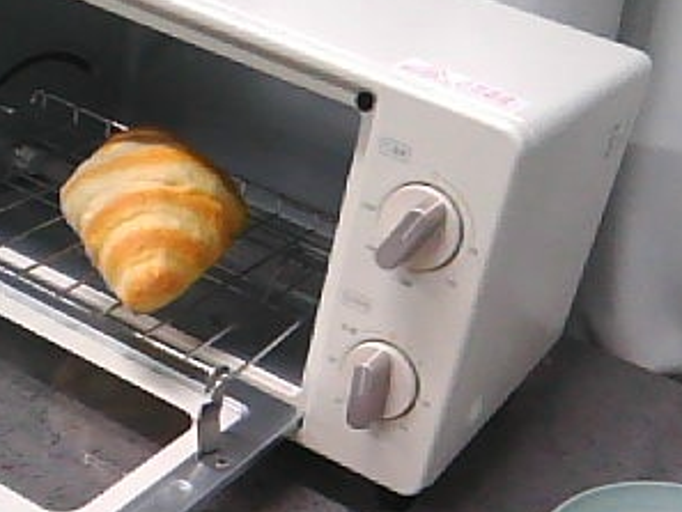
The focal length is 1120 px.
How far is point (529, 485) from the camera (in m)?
0.587
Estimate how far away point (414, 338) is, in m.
0.475
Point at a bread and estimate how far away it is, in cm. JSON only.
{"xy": [150, 207], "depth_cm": 51.4}
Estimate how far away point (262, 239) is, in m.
0.672
